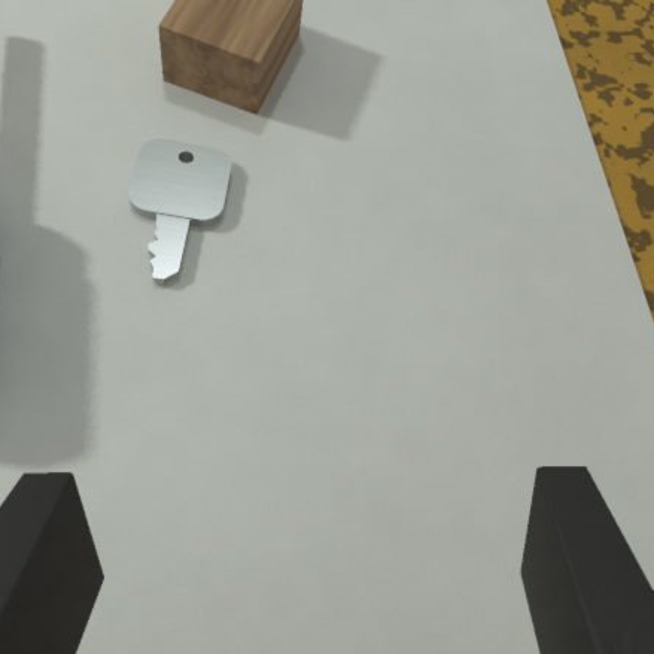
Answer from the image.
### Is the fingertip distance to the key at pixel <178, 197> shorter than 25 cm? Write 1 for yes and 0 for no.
1

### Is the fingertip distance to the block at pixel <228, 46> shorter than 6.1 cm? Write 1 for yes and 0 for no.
0

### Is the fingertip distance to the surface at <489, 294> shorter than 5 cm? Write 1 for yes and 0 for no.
0

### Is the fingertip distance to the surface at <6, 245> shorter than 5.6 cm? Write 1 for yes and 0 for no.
0

